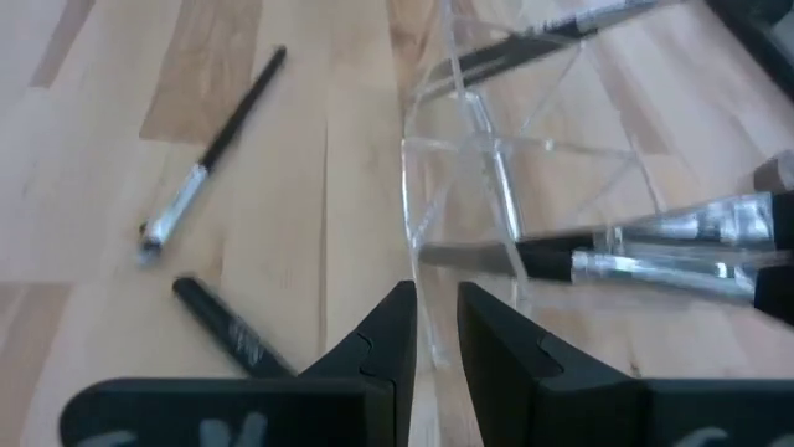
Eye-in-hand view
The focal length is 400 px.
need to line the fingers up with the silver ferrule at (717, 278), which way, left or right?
Right, I think.

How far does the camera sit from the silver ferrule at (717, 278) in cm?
Roughly 10 cm from the viewpoint.

